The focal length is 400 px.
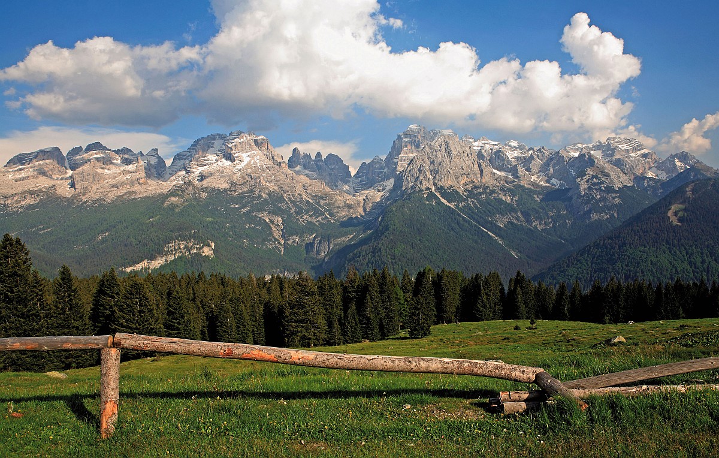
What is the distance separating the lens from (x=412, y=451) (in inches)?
319

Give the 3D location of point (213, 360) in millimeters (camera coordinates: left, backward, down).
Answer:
(19027, -51594, 17152)

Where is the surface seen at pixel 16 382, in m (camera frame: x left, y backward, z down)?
(20.43, -23.56, 9.15)

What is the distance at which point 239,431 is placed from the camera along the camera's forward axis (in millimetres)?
9172

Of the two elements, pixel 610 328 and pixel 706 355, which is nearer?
pixel 706 355

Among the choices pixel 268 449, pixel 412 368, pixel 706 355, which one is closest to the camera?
pixel 268 449

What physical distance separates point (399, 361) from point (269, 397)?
411 centimetres

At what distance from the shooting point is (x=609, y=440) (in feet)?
26.0

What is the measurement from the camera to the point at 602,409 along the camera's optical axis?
916cm

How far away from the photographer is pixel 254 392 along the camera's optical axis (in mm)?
12289

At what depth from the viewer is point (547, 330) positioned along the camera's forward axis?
7656cm

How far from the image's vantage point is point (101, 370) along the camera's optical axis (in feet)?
31.3

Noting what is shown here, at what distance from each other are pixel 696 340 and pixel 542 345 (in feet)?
82.4

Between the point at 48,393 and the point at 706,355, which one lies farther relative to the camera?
the point at 706,355

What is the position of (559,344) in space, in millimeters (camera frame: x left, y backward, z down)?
(-22323, -44062, 12913)

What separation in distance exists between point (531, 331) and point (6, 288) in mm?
83107

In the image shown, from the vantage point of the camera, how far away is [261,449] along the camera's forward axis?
8.23 metres

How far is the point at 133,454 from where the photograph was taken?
8.18 m

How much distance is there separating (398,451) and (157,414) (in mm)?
6384

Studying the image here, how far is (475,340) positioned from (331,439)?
198 ft

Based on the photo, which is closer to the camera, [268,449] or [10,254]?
[268,449]

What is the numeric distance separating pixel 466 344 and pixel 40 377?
50.6 metres

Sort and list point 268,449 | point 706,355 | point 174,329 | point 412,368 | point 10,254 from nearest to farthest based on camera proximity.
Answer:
1. point 268,449
2. point 412,368
3. point 706,355
4. point 10,254
5. point 174,329
